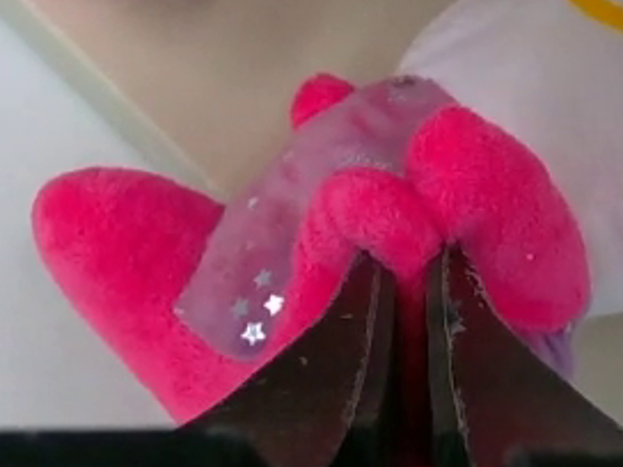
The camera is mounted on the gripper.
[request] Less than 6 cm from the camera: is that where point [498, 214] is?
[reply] no
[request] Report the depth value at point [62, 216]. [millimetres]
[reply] The camera is 185 mm from point [62, 216].
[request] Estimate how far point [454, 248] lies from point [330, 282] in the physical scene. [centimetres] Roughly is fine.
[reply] Straight line: 2 cm.
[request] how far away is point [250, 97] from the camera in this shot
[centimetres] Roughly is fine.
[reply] 26 cm from the camera.
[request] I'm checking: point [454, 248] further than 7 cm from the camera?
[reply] yes
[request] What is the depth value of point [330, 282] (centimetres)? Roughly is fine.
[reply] Around 14 cm.
